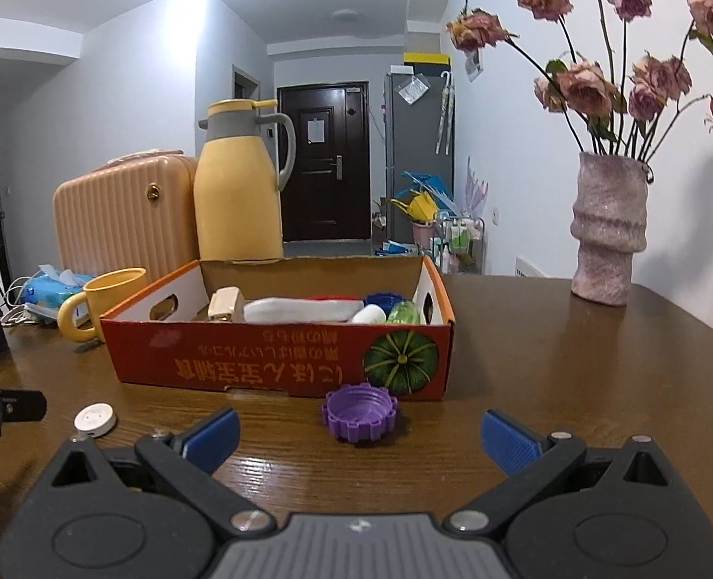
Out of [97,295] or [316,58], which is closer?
[97,295]

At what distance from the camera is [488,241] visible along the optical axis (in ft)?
6.422

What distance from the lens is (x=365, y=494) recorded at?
202mm

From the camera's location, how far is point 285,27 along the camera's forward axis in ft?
11.249

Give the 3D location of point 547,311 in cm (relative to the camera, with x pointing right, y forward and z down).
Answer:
(27.1, 48.0, 2.7)

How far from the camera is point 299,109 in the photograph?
173.08 inches

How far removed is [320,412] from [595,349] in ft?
1.049

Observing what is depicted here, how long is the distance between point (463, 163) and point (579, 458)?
2.726 m

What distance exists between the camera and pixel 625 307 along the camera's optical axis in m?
0.494

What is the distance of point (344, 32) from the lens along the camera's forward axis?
369.4 centimetres

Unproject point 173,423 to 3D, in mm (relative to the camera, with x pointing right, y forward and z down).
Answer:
(-151, 264, 107)

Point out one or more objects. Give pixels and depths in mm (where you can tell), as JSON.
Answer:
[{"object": "purple cap", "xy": [359, 413]}, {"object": "red cardboard box", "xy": [281, 358], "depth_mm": 289}, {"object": "dark brown door", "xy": [325, 161], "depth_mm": 4548}, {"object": "dark wooden table", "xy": [586, 363], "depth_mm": 336}, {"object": "grey cabinet", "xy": [418, 129], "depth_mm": 2829}, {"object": "round ceiling lamp", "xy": [347, 15], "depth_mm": 3197}]

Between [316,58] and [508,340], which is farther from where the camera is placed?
[316,58]

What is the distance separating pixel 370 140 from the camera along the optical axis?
14.545 feet

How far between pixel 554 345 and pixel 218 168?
51.8cm

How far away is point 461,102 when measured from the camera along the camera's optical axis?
7.987ft

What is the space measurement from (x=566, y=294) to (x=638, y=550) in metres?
0.600

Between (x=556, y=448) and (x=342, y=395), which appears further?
(x=342, y=395)
